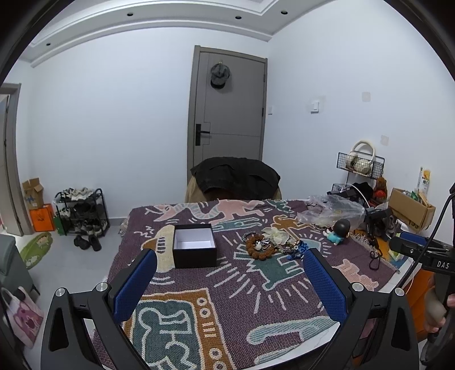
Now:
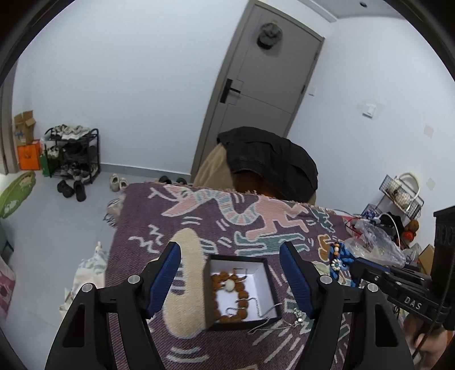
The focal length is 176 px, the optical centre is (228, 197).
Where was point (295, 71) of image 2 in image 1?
[251, 98]
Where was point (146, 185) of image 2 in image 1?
[143, 207]
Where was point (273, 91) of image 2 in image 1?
[238, 122]
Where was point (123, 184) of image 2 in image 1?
hidden
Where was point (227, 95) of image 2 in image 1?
[199, 138]
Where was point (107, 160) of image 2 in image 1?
[114, 215]
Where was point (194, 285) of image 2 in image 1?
[169, 248]
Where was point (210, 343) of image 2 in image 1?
[176, 275]
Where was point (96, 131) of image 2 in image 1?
[99, 191]
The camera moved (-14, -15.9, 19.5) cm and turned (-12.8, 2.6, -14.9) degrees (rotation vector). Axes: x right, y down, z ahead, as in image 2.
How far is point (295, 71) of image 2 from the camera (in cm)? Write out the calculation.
In image 1: (251, 98)
Lens distortion: too large to triangulate
Depth ~ 129.9 cm
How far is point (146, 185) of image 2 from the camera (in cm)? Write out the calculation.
In image 1: (143, 207)
Lens distortion: too large to triangulate
Depth ~ 40.7 cm
